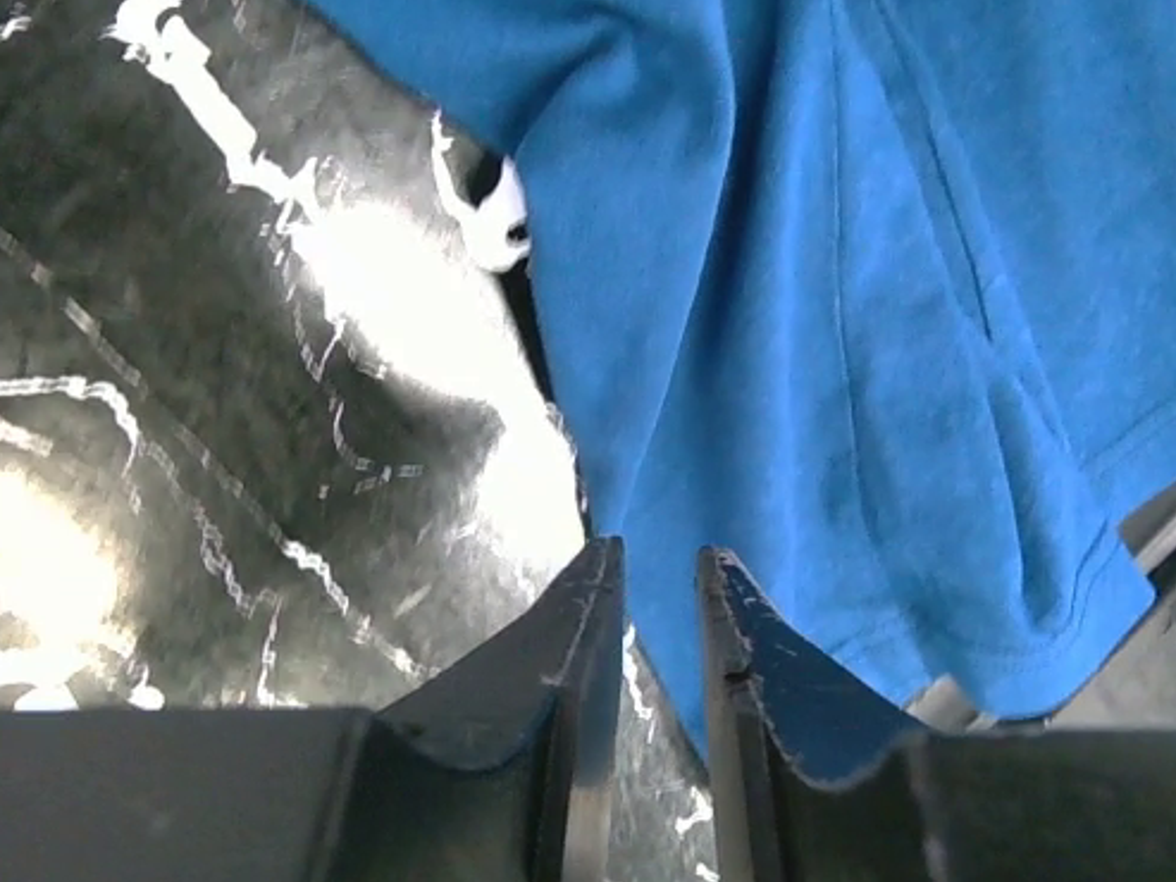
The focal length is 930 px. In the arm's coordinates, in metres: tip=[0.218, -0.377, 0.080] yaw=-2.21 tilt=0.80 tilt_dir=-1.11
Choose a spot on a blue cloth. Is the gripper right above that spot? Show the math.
Blue cloth: pixel (895, 294)
Spot straight below the gripper: (536, 488)
Gap right in the picture ≈ 0.079 m
Gap up in the picture ≈ 0.043 m
Picture right, in the arm's axes = (cos(yaw), sin(yaw)) = (cos(-2.21), sin(-2.21)) = (-0.597, -0.803)
Picture up, in the arm's axes = (-sin(yaw), cos(yaw)) = (0.803, -0.597)
Move = gap right · picture right + gap up · picture up = 0.079 · (-0.597, -0.803) + 0.043 · (0.803, -0.597) = (-0.013, -0.089) m
Goal = tip + move = (0.218, -0.377) + (-0.013, -0.089) = (0.205, -0.466) m
Distance to move = √((-0.013)² + (-0.089)²) = 0.090 m
Lined up (within 0.02 m)? 0.090 ≥ 0.02, so no
